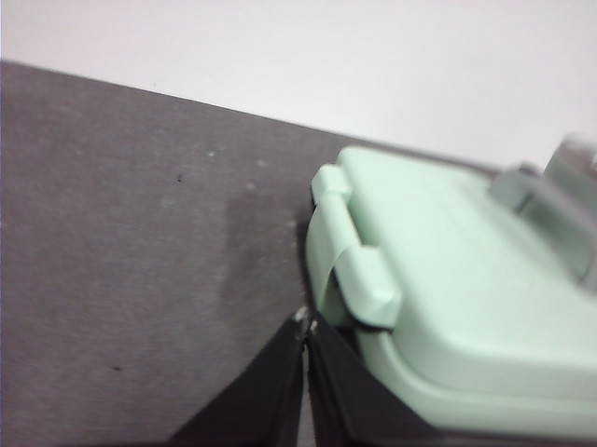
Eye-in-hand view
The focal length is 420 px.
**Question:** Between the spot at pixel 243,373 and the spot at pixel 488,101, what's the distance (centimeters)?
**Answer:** 77.8 centimeters

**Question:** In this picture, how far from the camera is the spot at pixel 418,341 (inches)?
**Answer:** 8.4 inches

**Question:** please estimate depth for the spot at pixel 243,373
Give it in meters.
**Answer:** 0.086 meters

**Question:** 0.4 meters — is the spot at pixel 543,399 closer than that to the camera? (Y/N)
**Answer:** Y

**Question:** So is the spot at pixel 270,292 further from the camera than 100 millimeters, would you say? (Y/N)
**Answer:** Y

